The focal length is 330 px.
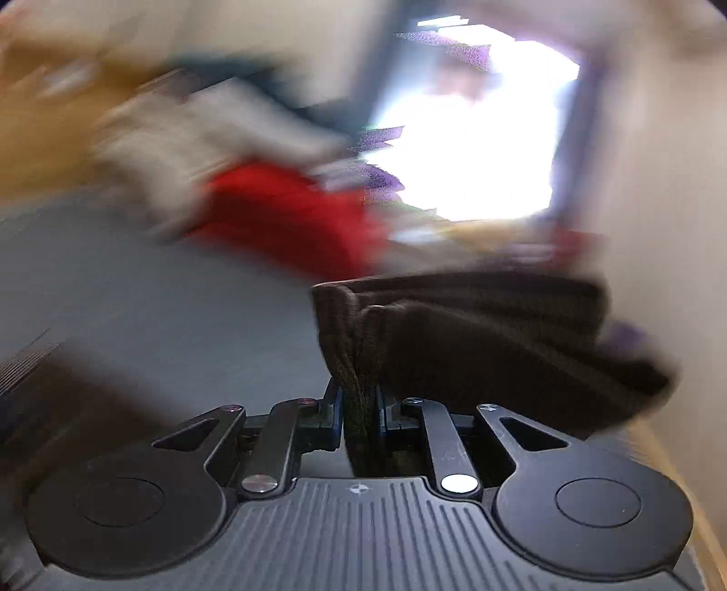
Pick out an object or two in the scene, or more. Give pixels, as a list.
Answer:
- pants [477,345]

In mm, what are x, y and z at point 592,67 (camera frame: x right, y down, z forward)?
(1718, -1728, 1538)

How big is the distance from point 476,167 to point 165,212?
185.2cm

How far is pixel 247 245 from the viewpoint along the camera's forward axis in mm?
1054

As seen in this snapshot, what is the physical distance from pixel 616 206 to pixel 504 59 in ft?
4.064

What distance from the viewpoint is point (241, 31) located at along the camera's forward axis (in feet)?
4.143

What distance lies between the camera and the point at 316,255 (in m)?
1.021

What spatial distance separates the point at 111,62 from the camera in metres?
0.863

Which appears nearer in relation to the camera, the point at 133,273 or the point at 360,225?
the point at 133,273

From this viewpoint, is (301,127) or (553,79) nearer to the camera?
(301,127)

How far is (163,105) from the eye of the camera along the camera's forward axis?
3.368ft

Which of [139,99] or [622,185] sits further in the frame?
[622,185]

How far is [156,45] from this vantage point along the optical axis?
104.5 centimetres

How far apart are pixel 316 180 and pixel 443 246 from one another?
34.68 inches

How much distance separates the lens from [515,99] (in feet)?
5.888

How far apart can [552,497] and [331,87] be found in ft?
6.082

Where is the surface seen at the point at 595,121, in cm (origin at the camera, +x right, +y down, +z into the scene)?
(166.7, -128.6, 165.0)

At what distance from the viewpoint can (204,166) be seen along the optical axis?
104.3 centimetres
